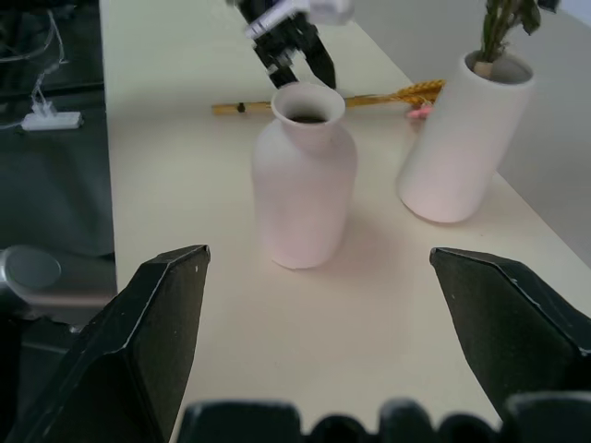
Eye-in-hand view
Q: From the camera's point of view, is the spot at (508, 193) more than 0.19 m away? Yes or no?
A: yes
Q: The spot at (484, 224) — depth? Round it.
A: 36 cm
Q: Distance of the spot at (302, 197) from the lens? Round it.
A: 24 cm
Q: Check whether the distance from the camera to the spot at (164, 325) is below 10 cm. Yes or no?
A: yes
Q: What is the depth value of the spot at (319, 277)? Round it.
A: 30 cm
